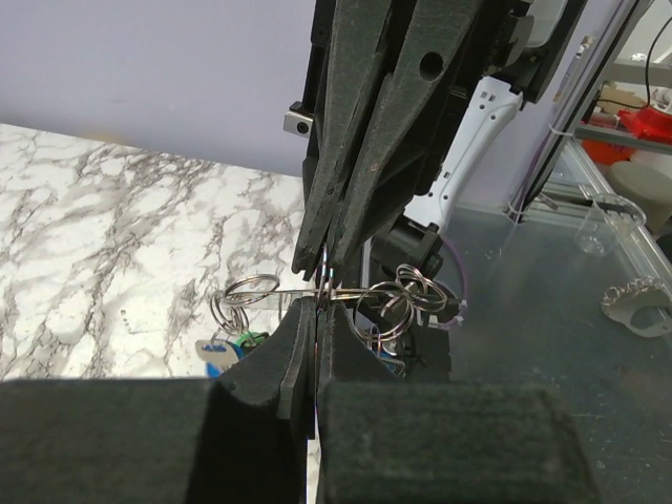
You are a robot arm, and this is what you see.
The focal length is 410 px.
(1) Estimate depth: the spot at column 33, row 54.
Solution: roughly 70.7 cm
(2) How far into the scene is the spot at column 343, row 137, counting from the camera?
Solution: roughly 13.8 cm
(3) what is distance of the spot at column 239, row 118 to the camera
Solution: roughly 75.5 cm
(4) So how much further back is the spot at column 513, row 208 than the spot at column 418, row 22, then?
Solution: roughly 66.5 cm
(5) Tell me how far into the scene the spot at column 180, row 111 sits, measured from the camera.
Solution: roughly 75.5 cm
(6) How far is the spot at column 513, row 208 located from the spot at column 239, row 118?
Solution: roughly 55.0 cm
